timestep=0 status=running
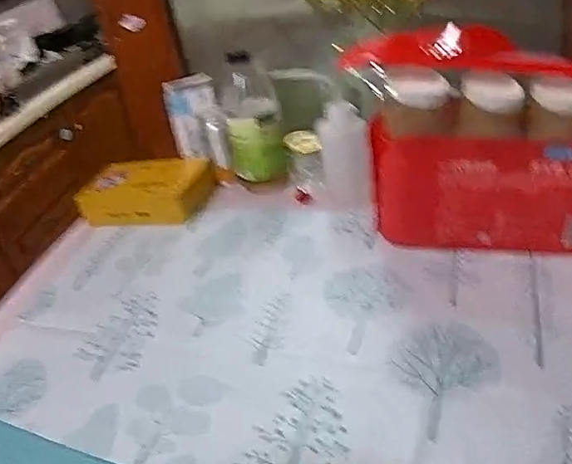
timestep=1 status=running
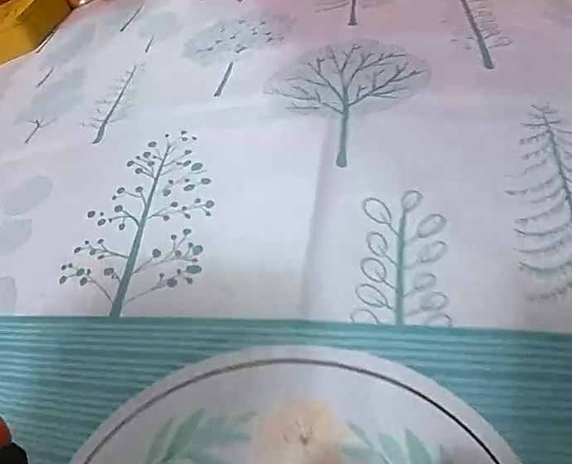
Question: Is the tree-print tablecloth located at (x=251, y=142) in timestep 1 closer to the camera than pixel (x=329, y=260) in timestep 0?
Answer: Yep

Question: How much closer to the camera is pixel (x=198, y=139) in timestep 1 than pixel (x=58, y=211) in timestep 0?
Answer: 49.4 inches

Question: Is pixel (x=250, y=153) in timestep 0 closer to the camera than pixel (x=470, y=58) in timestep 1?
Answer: Nope

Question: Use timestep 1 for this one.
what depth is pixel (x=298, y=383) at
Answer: 7.1 inches

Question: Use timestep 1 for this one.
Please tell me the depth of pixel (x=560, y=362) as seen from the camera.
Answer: 6.4 inches

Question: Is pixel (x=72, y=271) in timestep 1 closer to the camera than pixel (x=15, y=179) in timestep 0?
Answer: Yep

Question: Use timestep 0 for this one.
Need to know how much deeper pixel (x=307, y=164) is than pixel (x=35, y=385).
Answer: 7.4 inches

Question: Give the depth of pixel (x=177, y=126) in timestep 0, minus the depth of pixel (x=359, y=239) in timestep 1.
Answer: 20.6 inches

